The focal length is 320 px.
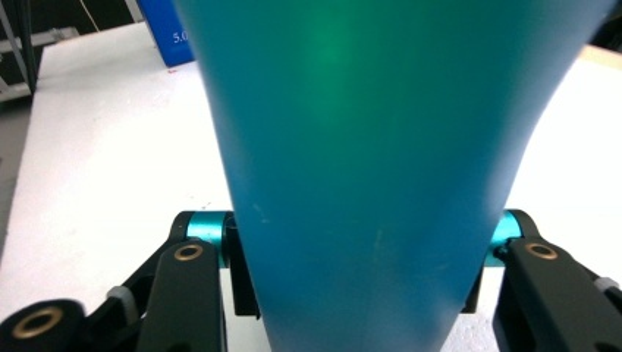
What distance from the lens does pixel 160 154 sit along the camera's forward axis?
260 mm

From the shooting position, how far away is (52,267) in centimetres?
18.8

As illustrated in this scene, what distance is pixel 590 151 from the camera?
231 millimetres

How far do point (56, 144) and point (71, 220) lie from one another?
109 millimetres

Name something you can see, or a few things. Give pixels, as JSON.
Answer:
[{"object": "blue wall", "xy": [367, 182]}]

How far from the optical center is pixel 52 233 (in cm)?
20.7

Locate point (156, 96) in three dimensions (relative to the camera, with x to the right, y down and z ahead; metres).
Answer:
(-0.161, -0.083, 0.332)

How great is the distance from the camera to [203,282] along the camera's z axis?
0.06 m

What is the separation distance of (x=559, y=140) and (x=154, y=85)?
384mm

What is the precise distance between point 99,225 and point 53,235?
28 millimetres

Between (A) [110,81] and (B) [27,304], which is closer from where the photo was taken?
(B) [27,304]

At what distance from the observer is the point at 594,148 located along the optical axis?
0.23m

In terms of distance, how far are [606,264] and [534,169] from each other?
7.4cm

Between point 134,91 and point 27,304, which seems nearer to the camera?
point 27,304

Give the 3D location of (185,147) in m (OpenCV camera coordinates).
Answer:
(-0.104, -0.023, 0.265)

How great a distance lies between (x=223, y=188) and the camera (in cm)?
22.7

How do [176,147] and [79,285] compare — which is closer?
[79,285]

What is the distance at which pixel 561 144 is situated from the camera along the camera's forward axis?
0.24m
